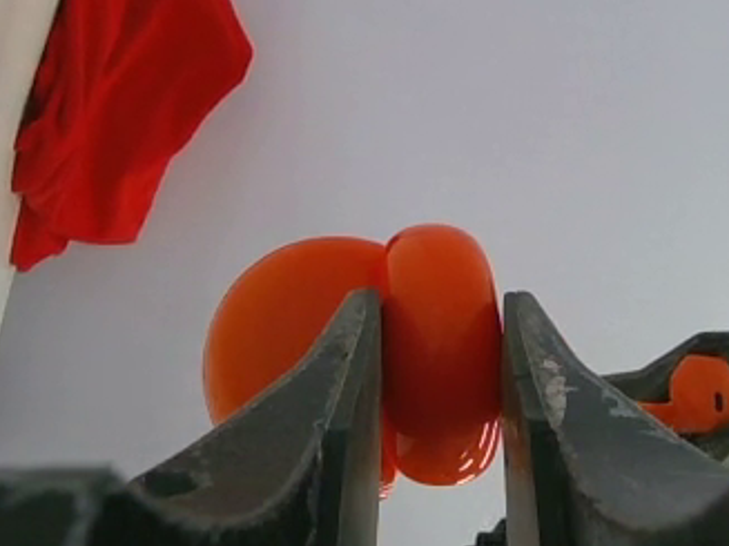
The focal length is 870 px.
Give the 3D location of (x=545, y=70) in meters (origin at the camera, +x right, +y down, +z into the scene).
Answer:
(0.173, -0.194, 0.808)

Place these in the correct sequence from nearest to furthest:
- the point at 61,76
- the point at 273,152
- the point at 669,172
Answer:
1. the point at 61,76
2. the point at 273,152
3. the point at 669,172

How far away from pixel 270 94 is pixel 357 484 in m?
0.69

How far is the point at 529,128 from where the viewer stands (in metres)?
0.82

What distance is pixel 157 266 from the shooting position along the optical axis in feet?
2.55

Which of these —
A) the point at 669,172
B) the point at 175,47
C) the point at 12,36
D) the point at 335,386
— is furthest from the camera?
the point at 669,172

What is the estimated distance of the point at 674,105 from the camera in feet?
2.77

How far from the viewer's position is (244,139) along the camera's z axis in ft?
2.52

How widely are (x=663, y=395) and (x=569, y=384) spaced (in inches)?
3.67

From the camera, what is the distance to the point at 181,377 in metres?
0.81

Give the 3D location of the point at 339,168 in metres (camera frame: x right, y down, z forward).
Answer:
(-0.021, -0.096, 0.791)

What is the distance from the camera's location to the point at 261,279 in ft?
0.52

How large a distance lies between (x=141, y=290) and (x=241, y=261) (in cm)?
8.8

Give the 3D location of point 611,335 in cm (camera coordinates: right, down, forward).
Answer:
(25.7, 6.4, 89.2)

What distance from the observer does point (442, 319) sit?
0.14 meters

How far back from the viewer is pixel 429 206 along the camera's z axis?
2.681 ft

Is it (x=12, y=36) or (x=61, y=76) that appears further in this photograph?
(x=61, y=76)

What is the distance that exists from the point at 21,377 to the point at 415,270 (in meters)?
0.71

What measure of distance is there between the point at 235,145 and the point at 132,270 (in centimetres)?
13.8

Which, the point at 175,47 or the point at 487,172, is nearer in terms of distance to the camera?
the point at 175,47

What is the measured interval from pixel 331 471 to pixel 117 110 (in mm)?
582

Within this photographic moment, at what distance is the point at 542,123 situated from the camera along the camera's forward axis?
0.82m

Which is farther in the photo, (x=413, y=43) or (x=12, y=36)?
(x=413, y=43)
